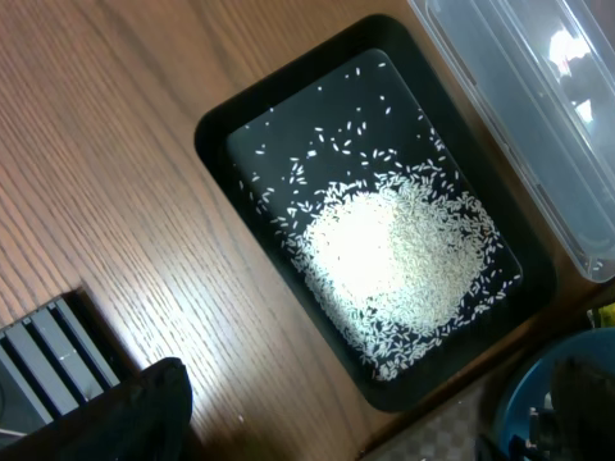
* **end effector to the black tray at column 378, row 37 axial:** 0.314m
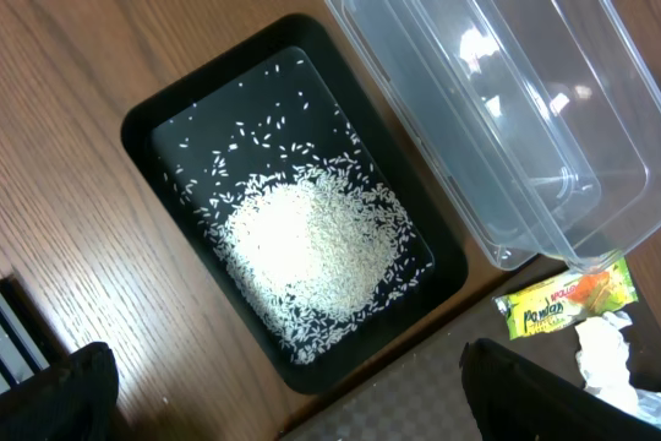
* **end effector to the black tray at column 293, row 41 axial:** 0.314m
